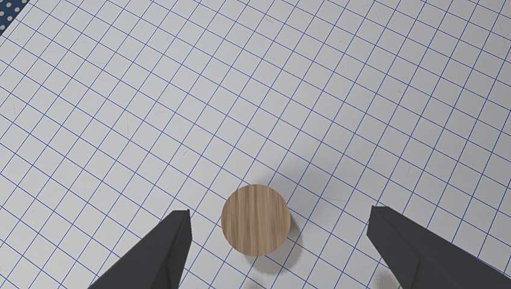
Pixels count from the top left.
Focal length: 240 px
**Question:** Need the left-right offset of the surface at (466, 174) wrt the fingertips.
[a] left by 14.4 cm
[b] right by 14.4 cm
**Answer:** b

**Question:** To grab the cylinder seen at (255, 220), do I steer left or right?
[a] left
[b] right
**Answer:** a

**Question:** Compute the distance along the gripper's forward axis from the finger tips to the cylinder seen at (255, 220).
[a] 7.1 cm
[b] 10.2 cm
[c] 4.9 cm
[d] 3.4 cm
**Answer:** d

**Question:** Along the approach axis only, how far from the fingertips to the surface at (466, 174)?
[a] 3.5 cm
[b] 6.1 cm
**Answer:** b

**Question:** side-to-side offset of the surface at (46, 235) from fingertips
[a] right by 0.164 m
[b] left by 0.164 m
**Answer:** b

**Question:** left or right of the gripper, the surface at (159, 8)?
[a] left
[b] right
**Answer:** a

